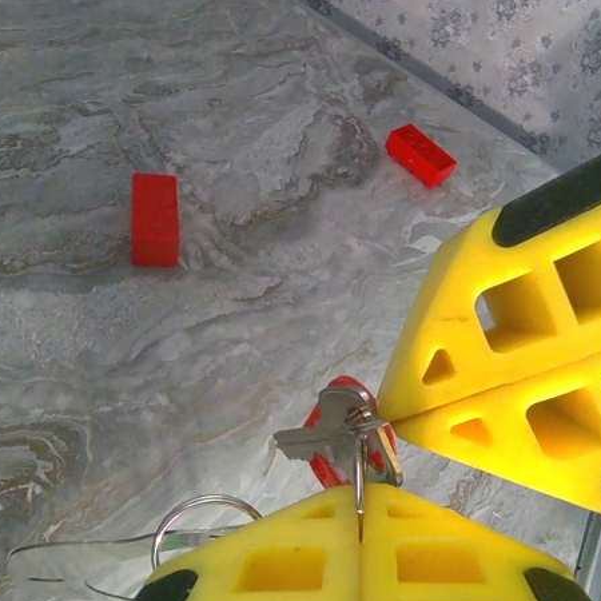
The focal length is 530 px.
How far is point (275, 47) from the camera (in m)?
0.560
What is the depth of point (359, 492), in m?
0.084
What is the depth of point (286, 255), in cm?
40.1
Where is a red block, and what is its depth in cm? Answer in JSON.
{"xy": [154, 234], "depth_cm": 33.7}
